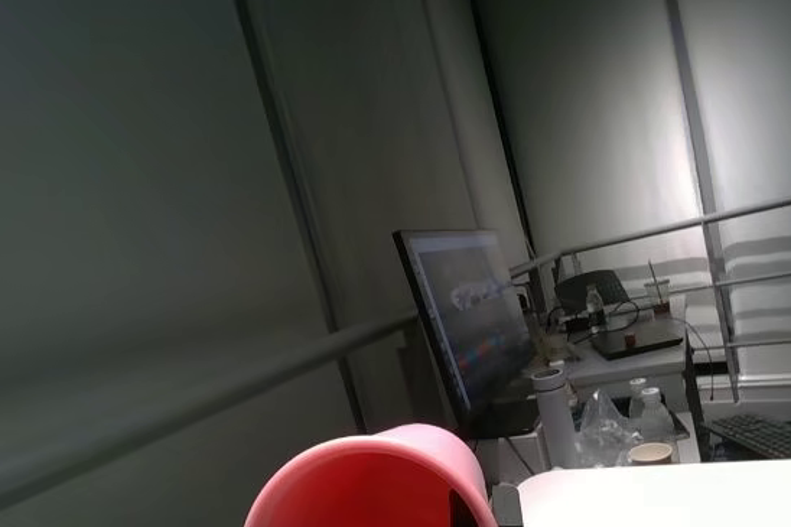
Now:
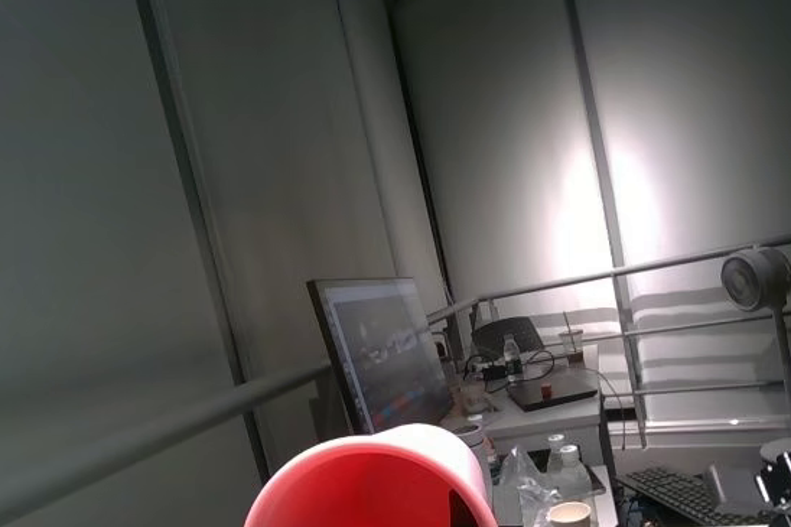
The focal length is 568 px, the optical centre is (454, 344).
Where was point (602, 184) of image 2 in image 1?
[692, 125]
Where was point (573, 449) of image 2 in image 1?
[655, 391]
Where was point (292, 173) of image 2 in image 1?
[374, 133]
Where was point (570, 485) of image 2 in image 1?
[652, 428]
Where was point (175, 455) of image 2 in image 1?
[280, 398]
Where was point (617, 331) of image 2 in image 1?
[707, 281]
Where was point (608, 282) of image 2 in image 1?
[698, 230]
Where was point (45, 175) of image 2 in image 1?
[160, 146]
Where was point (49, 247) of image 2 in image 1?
[167, 211]
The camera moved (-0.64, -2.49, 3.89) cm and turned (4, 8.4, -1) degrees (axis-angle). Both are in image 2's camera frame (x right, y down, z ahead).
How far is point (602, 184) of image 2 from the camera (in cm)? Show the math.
In image 1: (692, 125)
Lens distortion: small
Without the rotation = (692, 125) rotated by (-4, -8.4, 1) degrees = (598, 182)
Disparity in x = 598 − 602 = -4 px, too small to triangulate
Depth ≈ 293.9 cm
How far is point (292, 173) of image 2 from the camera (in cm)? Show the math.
In image 1: (374, 133)
Lens distortion: small
Without the rotation = (374, 133) rotated by (-4, -8.4, 1) degrees = (293, 169)
Disparity in y = 169 − 173 = -4 px, too small to triangulate
Depth ≈ 166.7 cm
